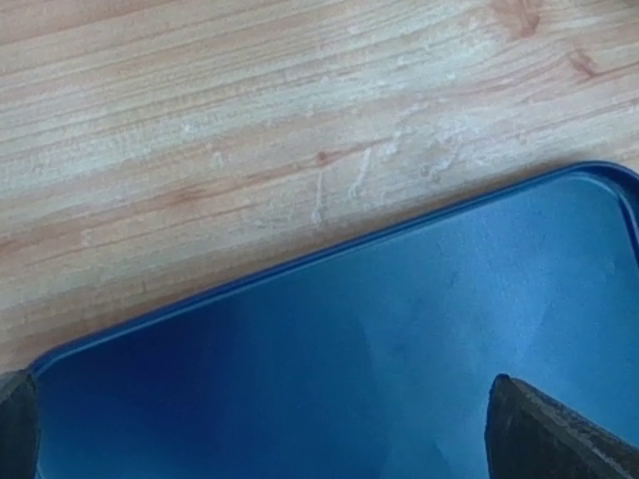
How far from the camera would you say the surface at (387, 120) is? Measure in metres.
0.235 m

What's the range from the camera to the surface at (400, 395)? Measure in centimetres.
24.0 cm

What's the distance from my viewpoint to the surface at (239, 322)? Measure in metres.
0.230 m

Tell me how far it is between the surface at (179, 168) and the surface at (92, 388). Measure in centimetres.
6.2 cm

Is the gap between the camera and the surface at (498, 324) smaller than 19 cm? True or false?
false

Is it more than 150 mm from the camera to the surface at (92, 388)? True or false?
true

